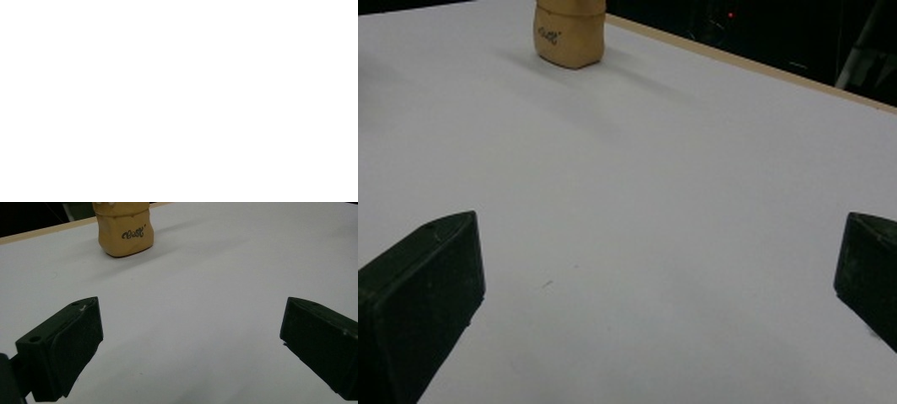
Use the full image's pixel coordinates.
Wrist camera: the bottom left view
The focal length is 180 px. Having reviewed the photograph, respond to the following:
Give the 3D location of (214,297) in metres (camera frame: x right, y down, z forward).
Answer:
(0.041, -0.006, 0.208)

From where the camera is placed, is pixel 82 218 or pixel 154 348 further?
pixel 82 218

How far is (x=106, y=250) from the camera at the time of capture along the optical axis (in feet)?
0.874

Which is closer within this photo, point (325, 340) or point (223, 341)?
point (325, 340)

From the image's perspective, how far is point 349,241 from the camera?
0.301m

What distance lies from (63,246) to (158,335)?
0.254 metres

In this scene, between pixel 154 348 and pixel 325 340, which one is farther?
pixel 154 348

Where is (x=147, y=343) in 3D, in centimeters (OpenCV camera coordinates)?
(-2.9, 3.6, 16.6)

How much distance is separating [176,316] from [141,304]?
0.140ft

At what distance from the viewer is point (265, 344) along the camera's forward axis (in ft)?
0.532

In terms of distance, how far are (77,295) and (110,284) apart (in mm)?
40

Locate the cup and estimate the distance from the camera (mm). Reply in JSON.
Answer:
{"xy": [124, 230], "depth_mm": 249}

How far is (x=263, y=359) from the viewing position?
15.2 centimetres

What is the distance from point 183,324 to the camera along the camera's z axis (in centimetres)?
18.0

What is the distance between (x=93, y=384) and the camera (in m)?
0.139

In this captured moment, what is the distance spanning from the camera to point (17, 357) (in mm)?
57

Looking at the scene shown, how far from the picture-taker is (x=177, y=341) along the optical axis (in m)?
0.166
